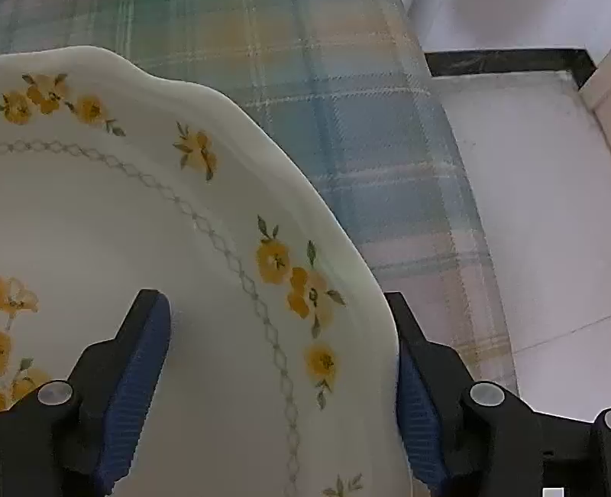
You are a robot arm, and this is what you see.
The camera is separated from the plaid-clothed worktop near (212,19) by 16.4 centimeters.
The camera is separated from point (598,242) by 93.8 centimeters.
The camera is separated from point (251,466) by 10.9 centimeters.
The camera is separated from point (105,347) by 8.9 centimeters.
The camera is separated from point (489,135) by 99.2 centimeters.
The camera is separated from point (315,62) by 16.0 centimeters.
